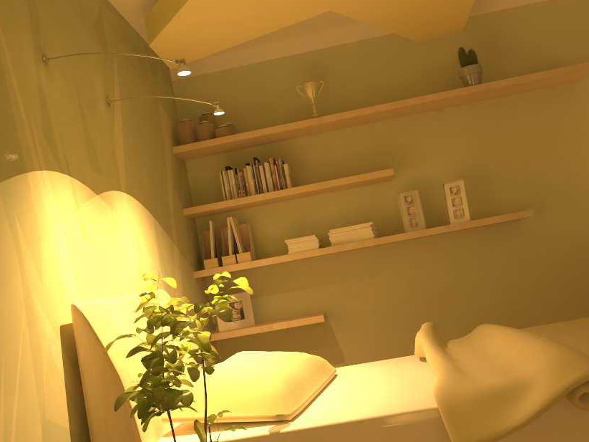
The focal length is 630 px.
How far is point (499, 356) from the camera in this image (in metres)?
2.33

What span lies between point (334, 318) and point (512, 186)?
1420mm

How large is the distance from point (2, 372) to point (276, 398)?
0.86m

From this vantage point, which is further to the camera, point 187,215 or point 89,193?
point 187,215

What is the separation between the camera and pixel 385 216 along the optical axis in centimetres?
416

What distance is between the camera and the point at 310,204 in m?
4.21

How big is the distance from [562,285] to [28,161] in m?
3.29

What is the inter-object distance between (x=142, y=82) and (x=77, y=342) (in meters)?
1.96

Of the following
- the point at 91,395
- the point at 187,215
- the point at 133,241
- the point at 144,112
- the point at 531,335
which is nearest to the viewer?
the point at 91,395

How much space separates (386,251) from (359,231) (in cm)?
34

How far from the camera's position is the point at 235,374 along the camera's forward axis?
2273 millimetres

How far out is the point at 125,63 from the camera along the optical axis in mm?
3340

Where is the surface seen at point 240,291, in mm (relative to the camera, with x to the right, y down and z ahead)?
(-358, 472, 4213)

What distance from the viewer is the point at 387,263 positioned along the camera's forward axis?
13.6 ft

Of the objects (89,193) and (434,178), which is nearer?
(89,193)

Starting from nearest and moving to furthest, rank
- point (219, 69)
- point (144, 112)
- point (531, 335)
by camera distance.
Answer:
1. point (531, 335)
2. point (144, 112)
3. point (219, 69)

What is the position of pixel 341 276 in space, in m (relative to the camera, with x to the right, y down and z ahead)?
(0.31, 0.36, 4.16)

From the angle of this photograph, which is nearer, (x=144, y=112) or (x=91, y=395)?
(x=91, y=395)

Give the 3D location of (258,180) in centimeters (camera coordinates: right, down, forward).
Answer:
(-23, -25, 402)

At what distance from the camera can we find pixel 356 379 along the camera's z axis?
2.61 meters

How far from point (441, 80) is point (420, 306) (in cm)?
148

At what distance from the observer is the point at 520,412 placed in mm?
1823

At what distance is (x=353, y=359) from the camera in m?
4.12
